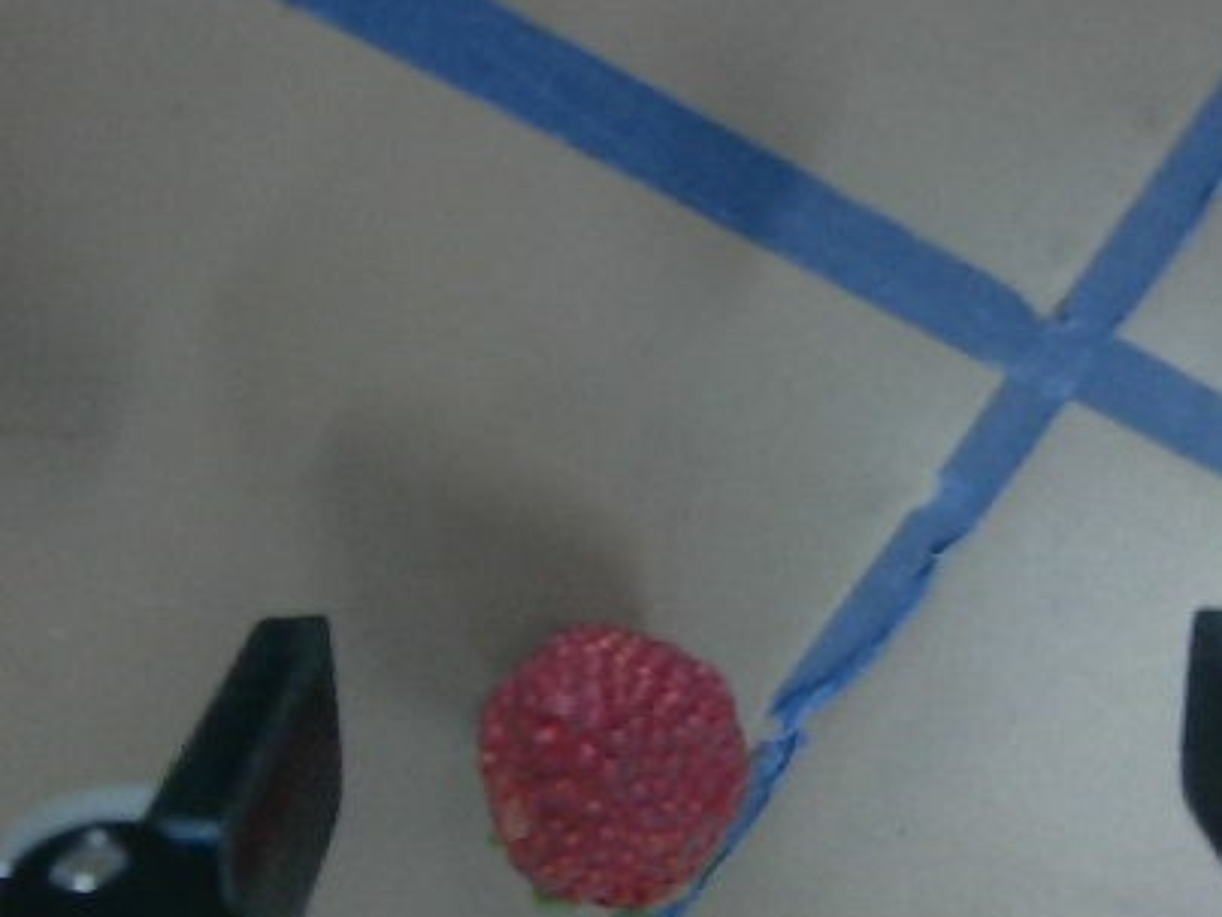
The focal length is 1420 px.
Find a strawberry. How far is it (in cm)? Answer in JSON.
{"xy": [615, 767], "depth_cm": 15.1}
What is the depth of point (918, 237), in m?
0.164
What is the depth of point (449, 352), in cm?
15.6
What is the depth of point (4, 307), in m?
0.143
